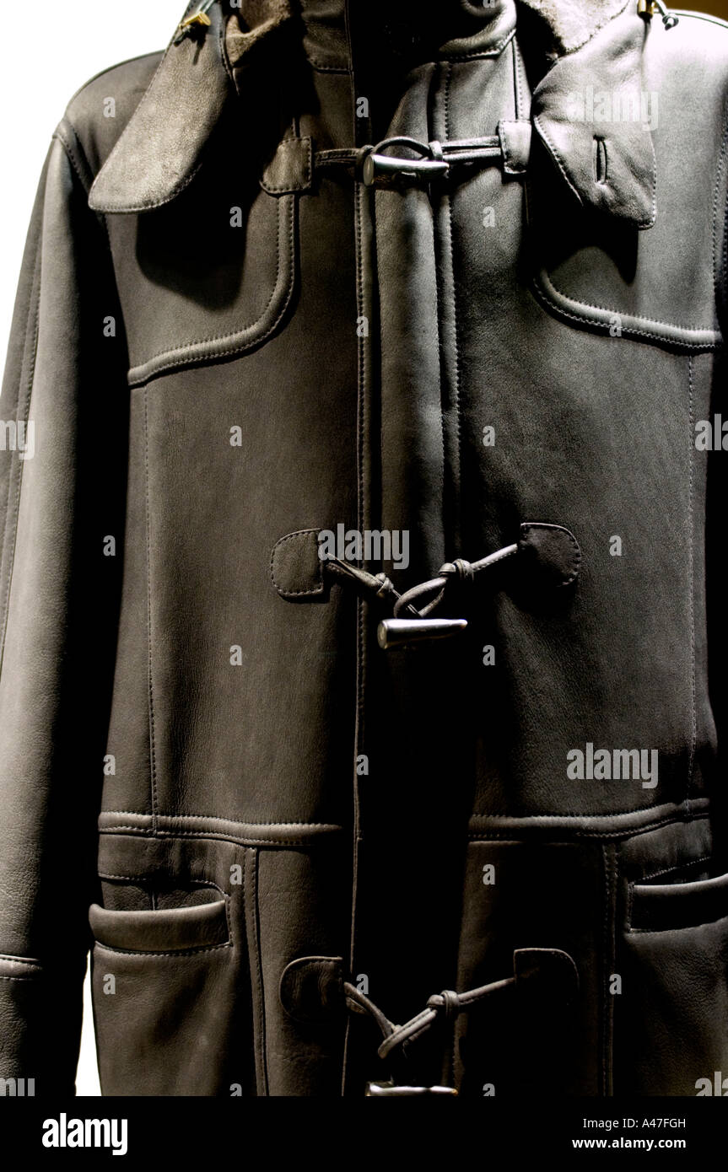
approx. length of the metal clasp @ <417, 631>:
7 centimetres
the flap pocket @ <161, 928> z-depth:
118 centimetres
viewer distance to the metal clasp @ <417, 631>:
110 centimetres
